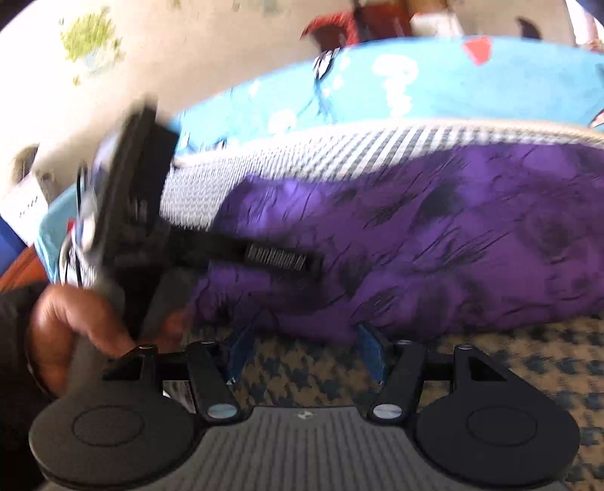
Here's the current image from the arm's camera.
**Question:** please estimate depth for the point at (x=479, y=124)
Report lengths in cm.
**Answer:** 39.0 centimeters.

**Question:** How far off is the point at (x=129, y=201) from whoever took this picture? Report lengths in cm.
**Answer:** 11.4 centimeters.

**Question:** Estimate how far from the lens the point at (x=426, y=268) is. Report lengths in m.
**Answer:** 0.212 meters.

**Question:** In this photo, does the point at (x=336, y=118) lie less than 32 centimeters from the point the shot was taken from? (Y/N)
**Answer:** N.

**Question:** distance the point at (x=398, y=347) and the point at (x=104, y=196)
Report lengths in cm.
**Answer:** 14.1 centimeters.

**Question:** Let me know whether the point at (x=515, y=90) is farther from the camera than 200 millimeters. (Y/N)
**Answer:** Y.

